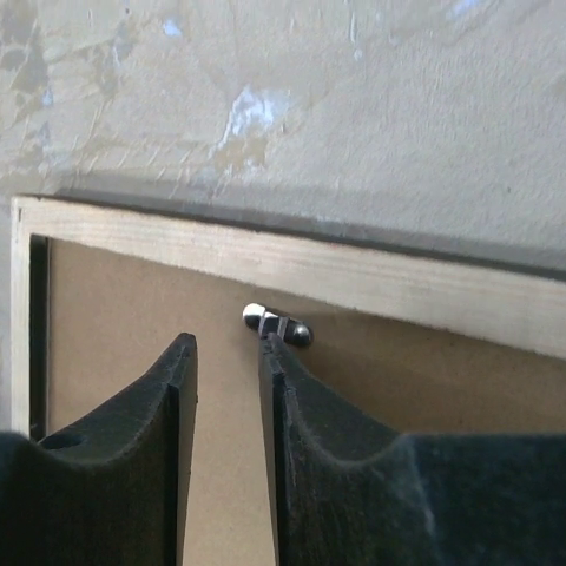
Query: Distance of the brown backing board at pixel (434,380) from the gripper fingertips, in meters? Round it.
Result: Approximately 0.06 m
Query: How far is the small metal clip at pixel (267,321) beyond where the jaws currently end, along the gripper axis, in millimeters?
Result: Approximately 7 mm
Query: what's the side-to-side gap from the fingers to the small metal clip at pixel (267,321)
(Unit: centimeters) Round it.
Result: 1 cm to the right
